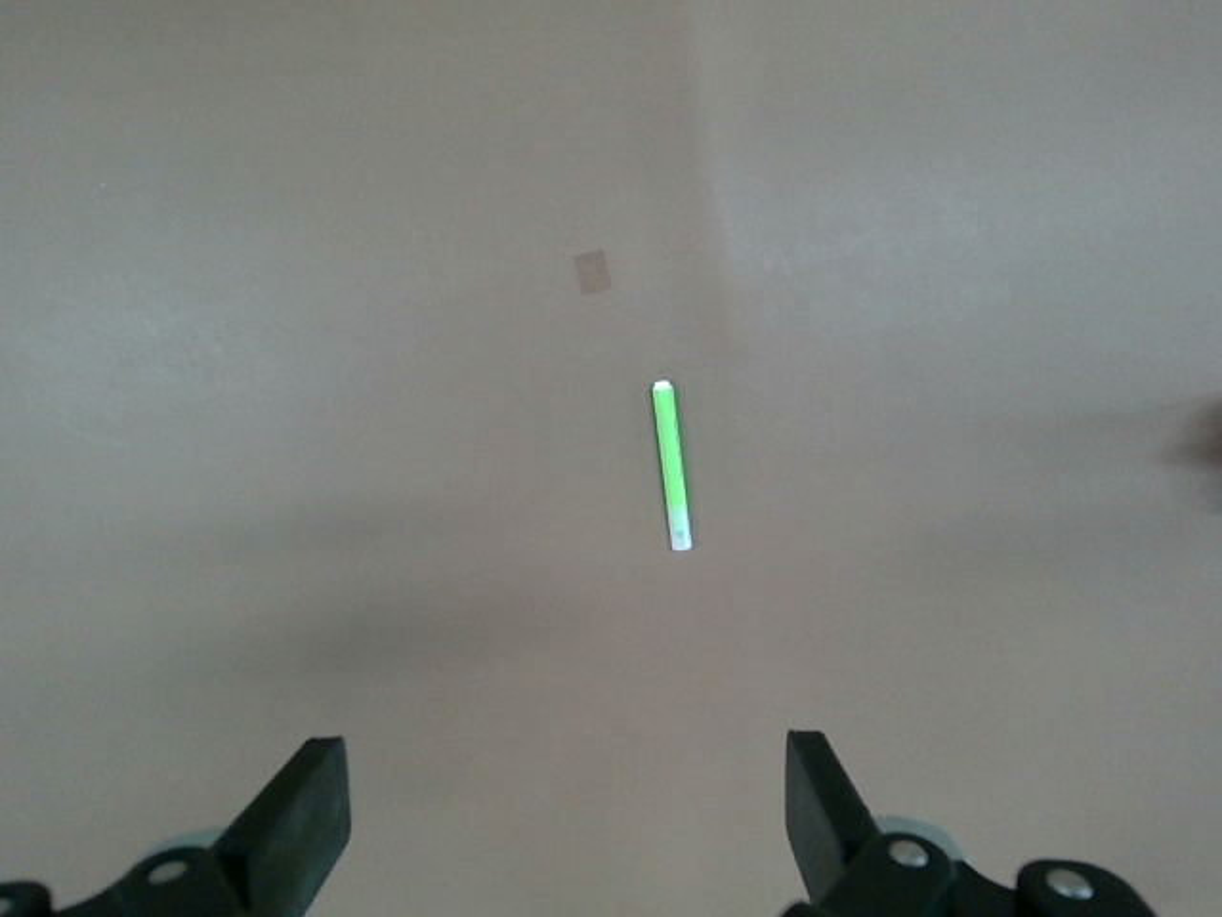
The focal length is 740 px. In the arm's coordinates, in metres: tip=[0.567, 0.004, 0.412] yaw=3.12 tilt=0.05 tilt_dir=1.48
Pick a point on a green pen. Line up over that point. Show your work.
Green pen: at (663, 392)
Spot straight below the gripper: (606, 469)
Offset right in the image ≈ 0.046 m
Offset up in the image ≈ 0.060 m
Image right, in the arm's axes = (cos(yaw), sin(yaw)) = (cos(3.12), sin(3.12)) = (-1.000, 0.022)
Image up, in the arm's axes = (-sin(yaw), cos(yaw)) = (-0.022, -1.000)
Move = offset right × image right + offset up × image up = 0.046 × (-1.000, 0.022) + 0.060 × (-0.022, -1.000) = (-0.047, -0.059) m
Goal = tip + move = (0.567, 0.004) + (-0.047, -0.059) = (0.520, -0.055) m
Length of the move = √((-0.047)² + (-0.059)²) = 0.075 m
Lined up before the move (within 0.02 m)? 0.075 ≥ 0.02, so no
